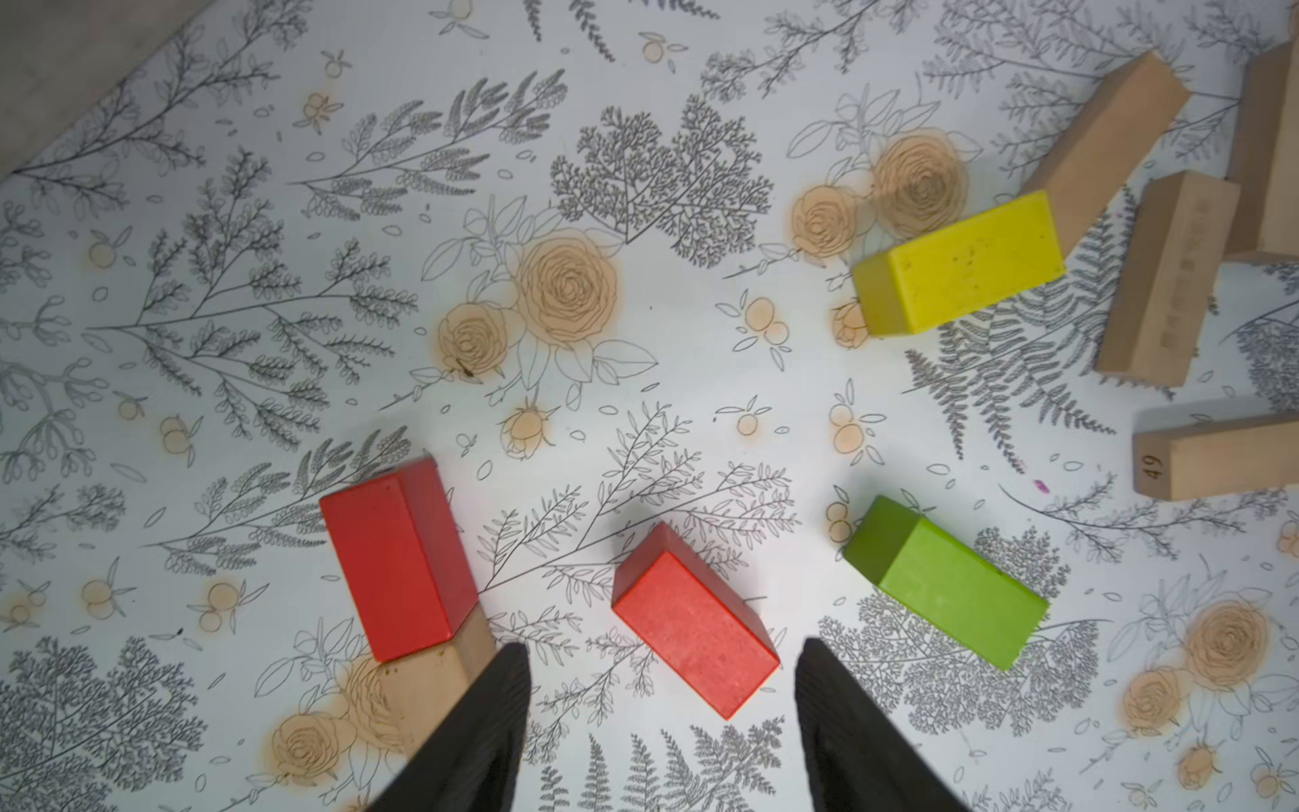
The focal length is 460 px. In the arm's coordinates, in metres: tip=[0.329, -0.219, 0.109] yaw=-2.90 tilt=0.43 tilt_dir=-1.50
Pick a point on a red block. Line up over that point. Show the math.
Red block: pixel (390, 522)
Where the gripper would land: (639, 521)
Offset right in the image ~ -0.086 m
Offset up in the image ~ 0.010 m
Image right, in the arm's axes = (cos(yaw), sin(yaw)) = (cos(-2.90), sin(-2.90)) = (-0.971, -0.239)
Image up, in the arm's axes = (-sin(yaw), cos(yaw)) = (0.239, -0.971)
Move = offset right * image right + offset up * image up = -0.086 * (-0.971, -0.239) + 0.010 * (0.239, -0.971) = (0.086, 0.011) m
Target = tip + move = (0.329, -0.219) + (0.086, 0.011) = (0.415, -0.208) m
Distance to move = sqrt(0.086**2 + 0.011**2) = 0.087 m
Lined up already (within 0.02 m)? 0.087 >= 0.02, so no
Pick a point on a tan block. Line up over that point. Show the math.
Tan block: pixel (1130, 111)
Where the gripper would land: (639, 521)
Offset right in the image ~ 0.186 m
Offset up in the image ~ 0.148 m
Image right, in the arm's axes = (cos(yaw), sin(yaw)) = (cos(-2.90), sin(-2.90)) = (-0.971, -0.239)
Image up, in the arm's axes = (-sin(yaw), cos(yaw)) = (0.239, -0.971)
Move = offset right * image right + offset up * image up = 0.186 * (-0.971, -0.239) + 0.148 * (0.239, -0.971) = (-0.145, -0.188) m
Target = tip + move = (0.329, -0.219) + (-0.145, -0.188) = (0.184, -0.407) m
Distance to move = sqrt((-0.145)**2 + (-0.188)**2) = 0.237 m
Lined up already (within 0.02 m)? 0.237 >= 0.02, so no
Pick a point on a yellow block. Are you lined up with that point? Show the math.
Yellow block: pixel (981, 260)
Where the gripper would land: (639, 521)
Offset right in the image ~ 0.119 m
Offset up in the image ~ 0.092 m
Image right, in the arm's axes = (cos(yaw), sin(yaw)) = (cos(-2.90), sin(-2.90)) = (-0.971, -0.239)
Image up, in the arm's axes = (-sin(yaw), cos(yaw)) = (0.239, -0.971)
Move = offset right * image right + offset up * image up = 0.119 * (-0.971, -0.239) + 0.092 * (0.239, -0.971) = (-0.094, -0.118) m
Target = tip + move = (0.329, -0.219) + (-0.094, -0.118) = (0.235, -0.337) m
Distance to move = sqrt((-0.094)**2 + (-0.118)**2) = 0.151 m
Lined up (within 0.02 m)? 0.151 >= 0.02, so no
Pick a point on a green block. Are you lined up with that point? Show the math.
Green block: pixel (940, 579)
Where the gripper would land: (639, 521)
Offset right in the image ~ 0.109 m
Offset up in the image ~ -0.014 m
Image right, in the arm's axes = (cos(yaw), sin(yaw)) = (cos(-2.90), sin(-2.90)) = (-0.971, -0.239)
Image up, in the arm's axes = (-sin(yaw), cos(yaw)) = (0.239, -0.971)
Move = offset right * image right + offset up * image up = 0.109 * (-0.971, -0.239) + (-0.014) * (0.239, -0.971) = (-0.109, -0.012) m
Target = tip + move = (0.329, -0.219) + (-0.109, -0.012) = (0.220, -0.231) m
Distance to move = sqrt((-0.109)**2 + (-0.012)**2) = 0.110 m
Lined up (within 0.02 m)? 0.110 >= 0.02, so no
